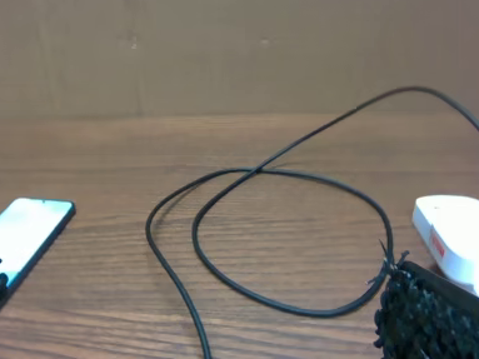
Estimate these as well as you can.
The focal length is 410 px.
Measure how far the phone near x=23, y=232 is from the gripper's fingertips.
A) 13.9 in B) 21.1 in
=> A) 13.9 in
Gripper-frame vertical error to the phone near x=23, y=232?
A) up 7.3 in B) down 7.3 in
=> B) down 7.3 in
